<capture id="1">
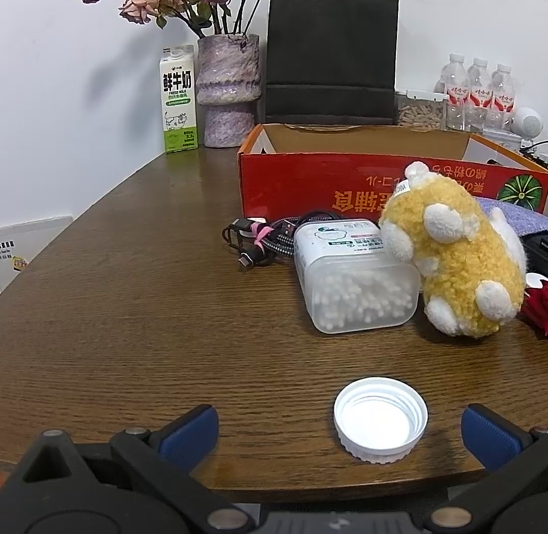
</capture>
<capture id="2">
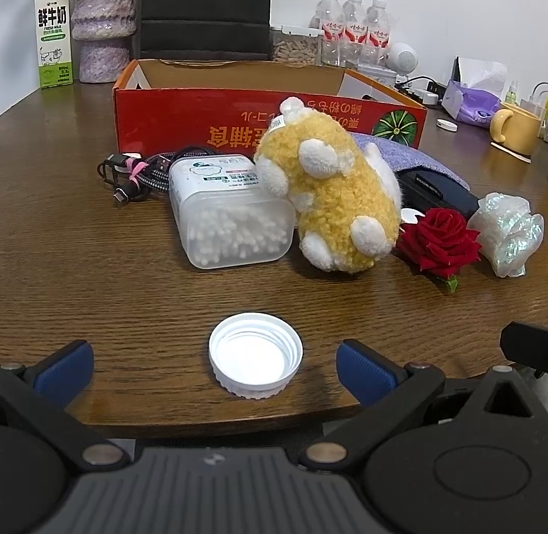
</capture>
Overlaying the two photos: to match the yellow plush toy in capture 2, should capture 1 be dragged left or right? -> left
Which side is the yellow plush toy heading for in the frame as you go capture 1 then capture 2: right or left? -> left
